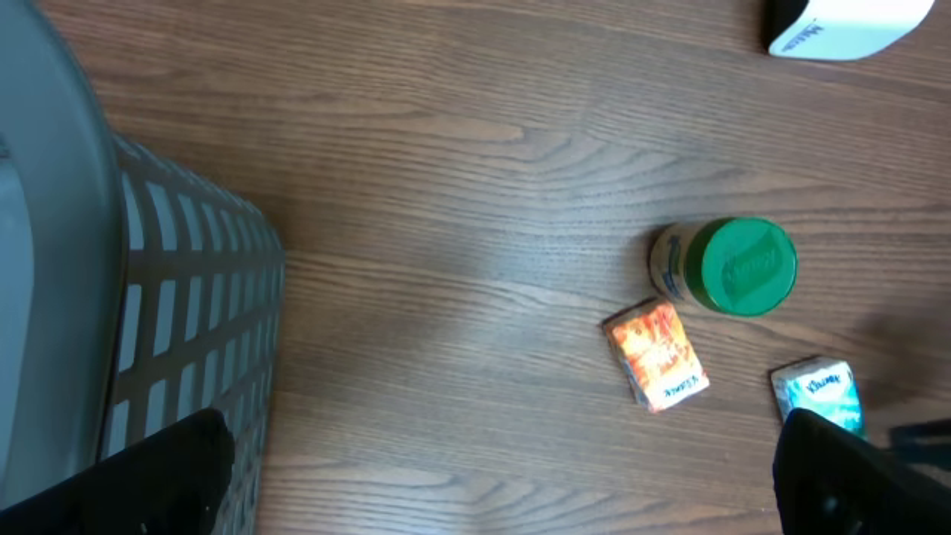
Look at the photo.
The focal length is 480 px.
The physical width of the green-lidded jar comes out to 6.0 cm.
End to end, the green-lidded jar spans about 9.8 cm.
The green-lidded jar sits 30.9 cm from the camera.
